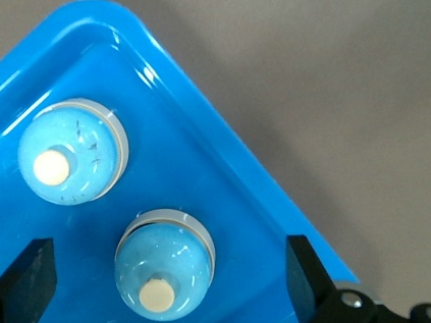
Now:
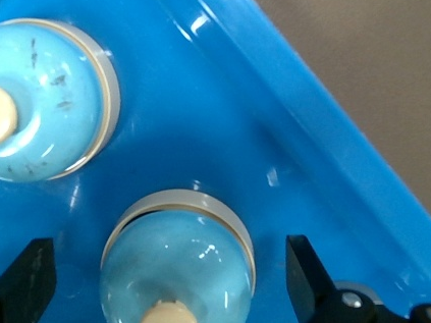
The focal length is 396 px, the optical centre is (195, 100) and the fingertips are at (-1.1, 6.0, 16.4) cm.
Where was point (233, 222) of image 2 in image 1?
[201, 231]
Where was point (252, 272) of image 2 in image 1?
[212, 264]
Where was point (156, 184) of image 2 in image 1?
[152, 205]
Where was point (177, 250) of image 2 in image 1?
[163, 248]
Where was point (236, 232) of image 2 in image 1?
[203, 238]
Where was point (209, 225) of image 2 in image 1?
[185, 233]
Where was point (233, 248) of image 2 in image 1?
[199, 248]
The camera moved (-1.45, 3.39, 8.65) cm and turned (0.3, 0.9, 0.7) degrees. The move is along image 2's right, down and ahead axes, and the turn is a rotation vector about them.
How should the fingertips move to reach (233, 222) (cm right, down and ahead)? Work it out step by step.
Match in image 1: (201, 231)
Lens distortion: small
Without the rotation = (201, 231) rotated by (-0.3, -0.9, -0.7) degrees = (196, 233)
Parallax in x = 196 - 233 = -37 px
Pixels from centre = 196 - 195 = 1 px
Depth = (focal length · move right - pixels from centre · move ahead) / parallax = (396 · (-1.45) - 1 · 8.65) / (-37) = (-574.2 - 8.65) / (-37) = -582.85 / (-37) = 15.8 cm
Right of the camera = (x - centre x) · depth / focal length = (233 - 195) · 15.8 / 396 = 1.5 cm
Down from the camera = (y - centre y) · depth / focal length = (222 - 100) · 15.8 / 396 = 4.9 cm
Offset = (right, down, depth) - fingertips = (1.5, 4.9, 15.8) - (-1.1, 6.0, 16.4) = (2.6, -1.1, -0.6) cm
Between the fingers? maybe
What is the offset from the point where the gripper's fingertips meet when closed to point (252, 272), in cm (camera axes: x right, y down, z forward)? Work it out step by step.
Match in image 1: (212, 264)
Lens distortion: small
Without the rotation = (212, 264) rotated by (-0.3, -0.9, -0.7) degrees = (208, 266)
Parallax in x = 208 - 252 = -44 px
Pixels from centre = 208 - 195 = 13 px
Depth = (focal length · move right - pixels from centre · move ahead) / parallax = (396 · (-1.45) - 13 · 8.65) / (-44) = (-574.2 - 112.45) / (-44) = -686.65 / (-44) = 15.6 cm
Right of the camera = (x - centre x) · depth / focal length = (252 - 195) · 15.6 / 396 = 2.2 cm
Down from the camera = (y - centre y) · depth / focal length = (272 - 100) · 15.6 / 396 = 6.8 cm
Offset = (right, down, depth) - fingertips = (2.2, 6.8, 15.6) - (-1.1, 6.0, 16.4) = (3.3, 0.8, -0.8) cm
Between the fingers? maybe
